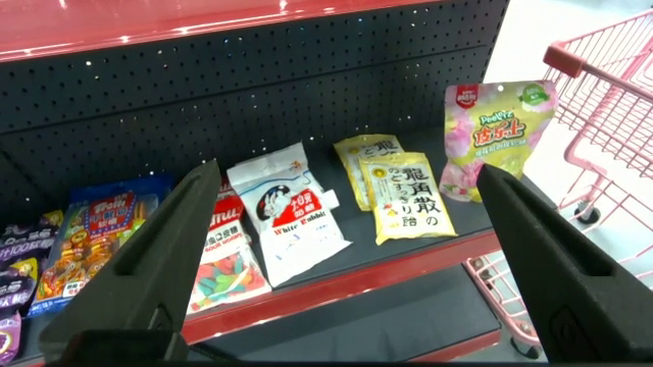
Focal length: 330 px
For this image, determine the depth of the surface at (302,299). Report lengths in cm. 51.0
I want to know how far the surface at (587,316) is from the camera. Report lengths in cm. 7.3
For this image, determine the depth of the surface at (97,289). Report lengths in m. 0.072
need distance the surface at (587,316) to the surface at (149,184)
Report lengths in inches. 26.0
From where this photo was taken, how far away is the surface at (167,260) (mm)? 84
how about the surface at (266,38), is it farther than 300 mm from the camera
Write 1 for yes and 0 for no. 1
